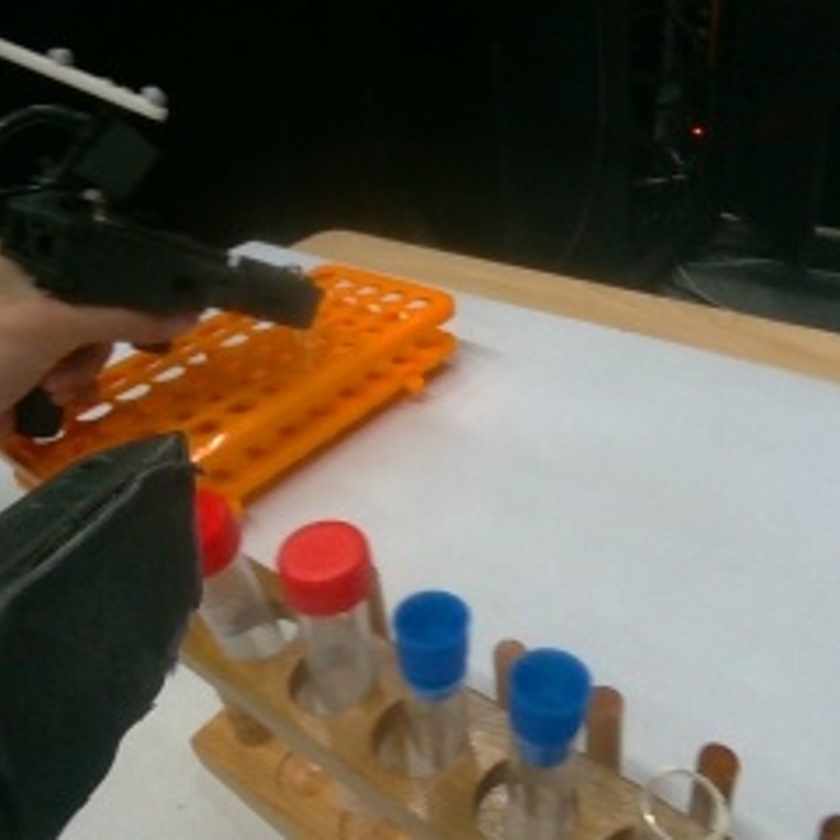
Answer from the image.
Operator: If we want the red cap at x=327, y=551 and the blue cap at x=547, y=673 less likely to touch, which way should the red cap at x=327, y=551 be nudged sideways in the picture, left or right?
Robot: left
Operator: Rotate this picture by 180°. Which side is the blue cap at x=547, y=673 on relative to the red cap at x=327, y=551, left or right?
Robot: left
